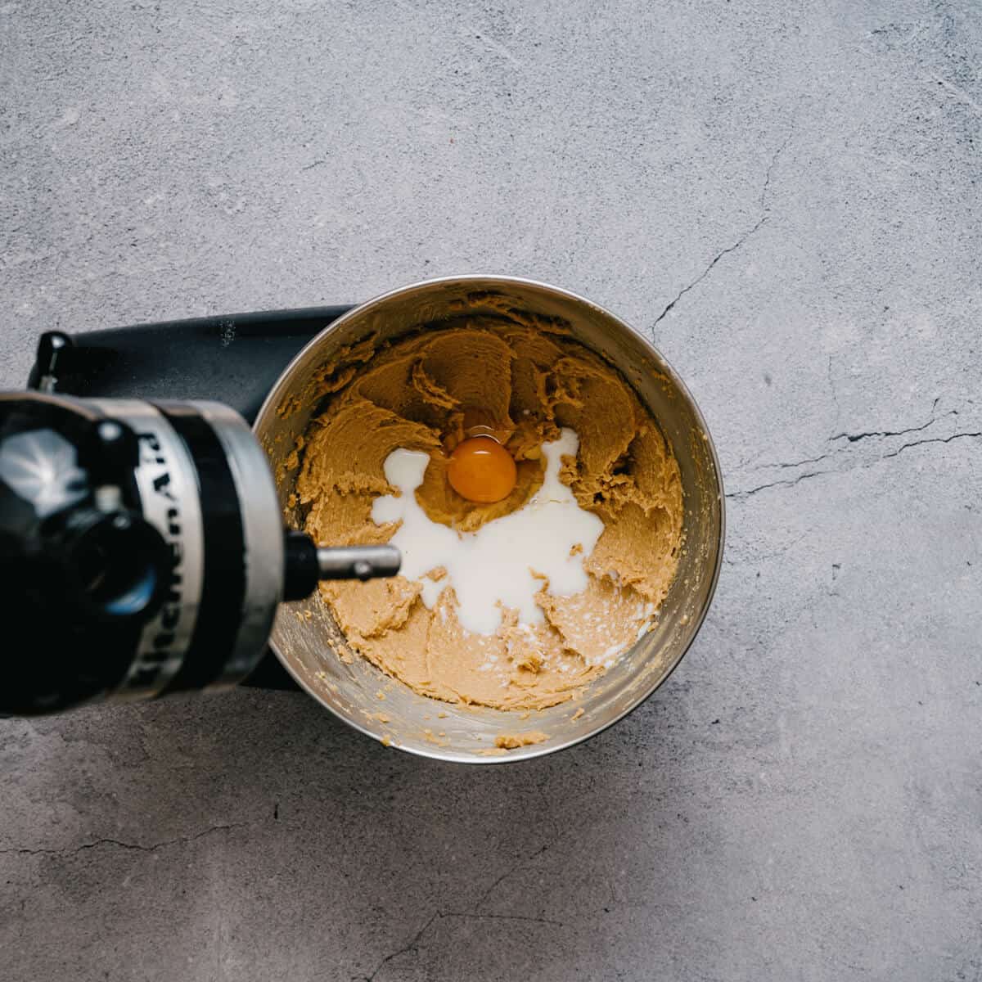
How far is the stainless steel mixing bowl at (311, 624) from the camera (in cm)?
79.3
